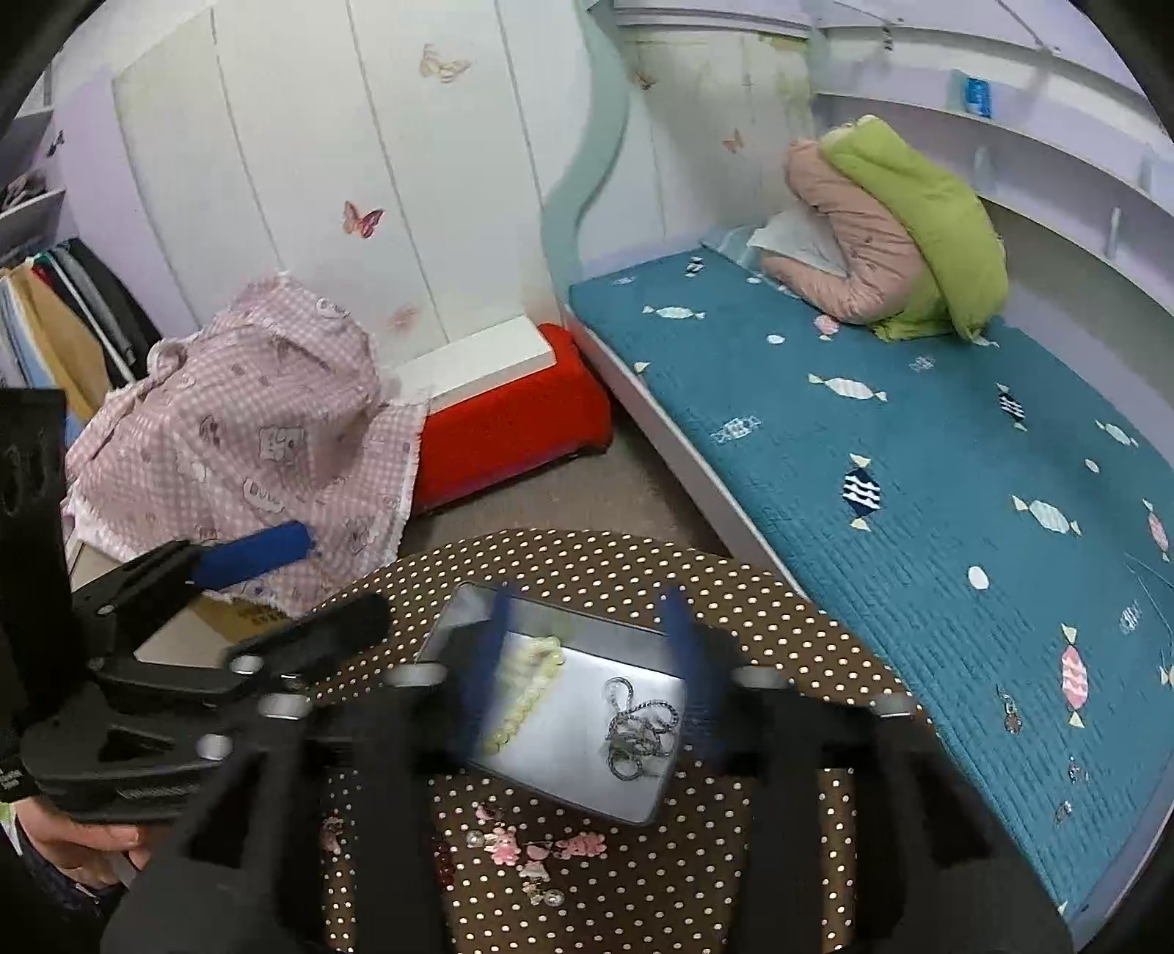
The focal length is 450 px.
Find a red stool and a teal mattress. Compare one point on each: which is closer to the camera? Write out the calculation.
Red stool: pixel (548, 415), depth ≈ 125.9 cm
Teal mattress: pixel (955, 498), depth ≈ 57.5 cm
Compare the depths: 57.5 < 125.9
Closer: teal mattress
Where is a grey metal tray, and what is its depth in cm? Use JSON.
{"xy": [556, 753], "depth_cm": 17.4}
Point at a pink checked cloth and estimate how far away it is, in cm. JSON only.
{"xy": [254, 422], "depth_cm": 68.4}
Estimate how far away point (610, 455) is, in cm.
142.0
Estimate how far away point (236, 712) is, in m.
0.06
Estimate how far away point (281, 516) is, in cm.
69.4
